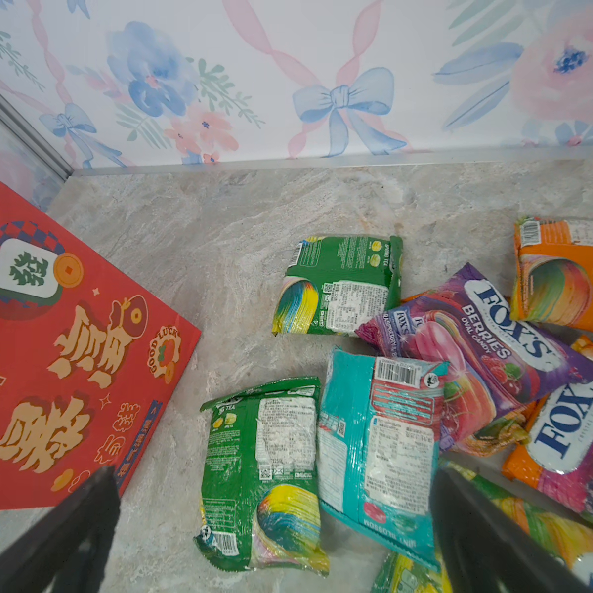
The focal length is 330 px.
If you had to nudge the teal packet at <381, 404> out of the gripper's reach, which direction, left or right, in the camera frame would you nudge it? right
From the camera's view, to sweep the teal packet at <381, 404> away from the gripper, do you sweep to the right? yes
